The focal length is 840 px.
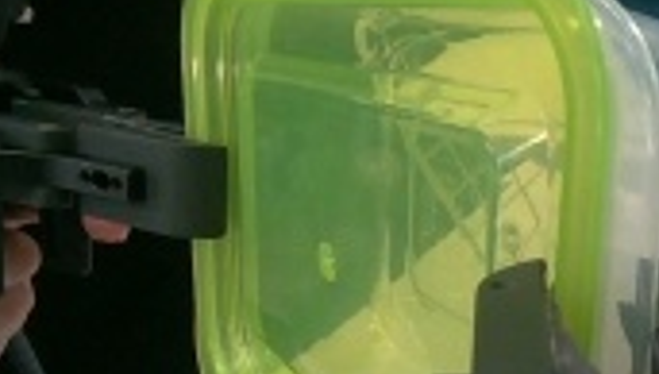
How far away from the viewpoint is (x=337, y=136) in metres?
0.191

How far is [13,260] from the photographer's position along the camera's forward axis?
28.2 centimetres

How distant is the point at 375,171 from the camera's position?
18.5 cm

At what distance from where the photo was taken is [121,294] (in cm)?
132.3

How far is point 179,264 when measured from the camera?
1356mm

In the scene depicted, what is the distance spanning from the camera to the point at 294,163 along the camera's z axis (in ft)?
0.664

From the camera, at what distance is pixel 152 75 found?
4.118 ft

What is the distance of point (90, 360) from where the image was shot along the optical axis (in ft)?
4.350

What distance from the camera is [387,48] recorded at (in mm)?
174
